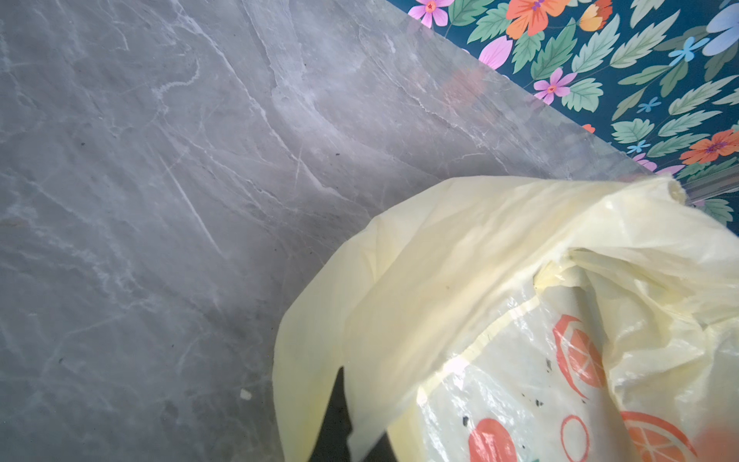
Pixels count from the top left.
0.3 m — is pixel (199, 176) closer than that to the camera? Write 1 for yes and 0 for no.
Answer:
1
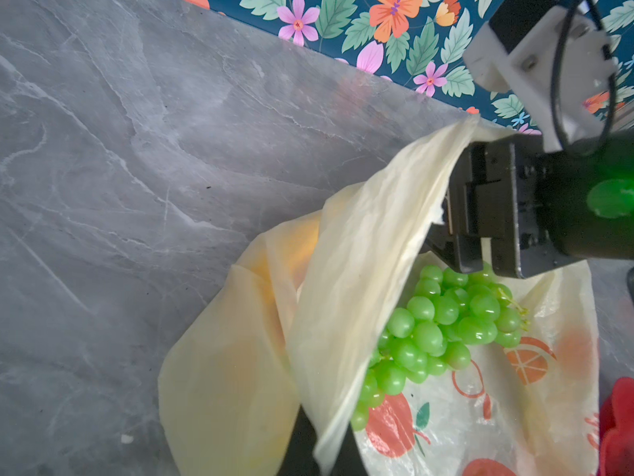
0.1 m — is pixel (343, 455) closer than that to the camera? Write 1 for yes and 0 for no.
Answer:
1
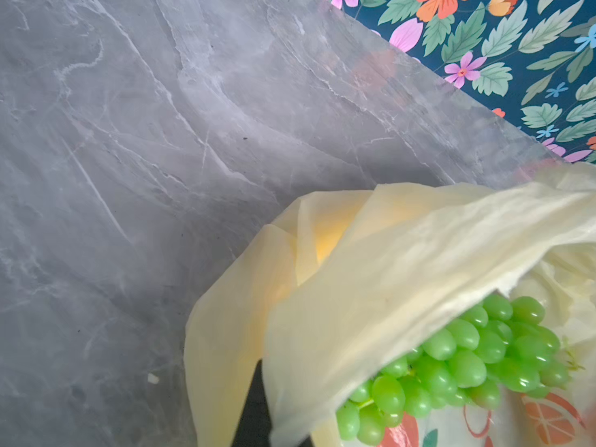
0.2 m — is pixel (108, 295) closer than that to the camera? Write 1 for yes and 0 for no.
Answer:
1
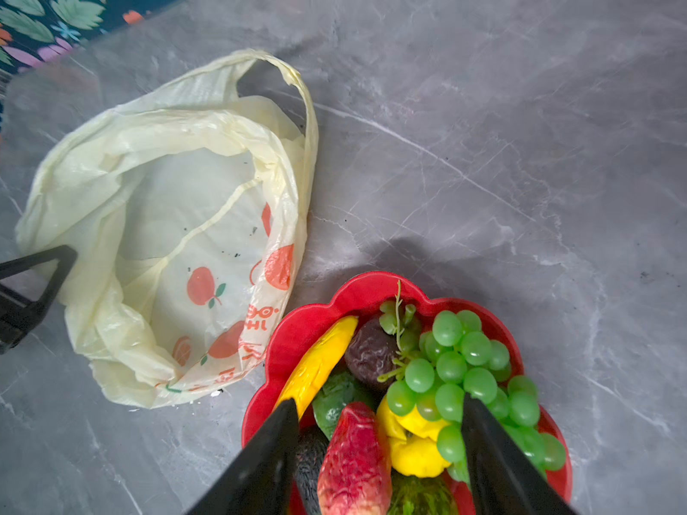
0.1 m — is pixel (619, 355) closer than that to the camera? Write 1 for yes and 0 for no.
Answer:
0
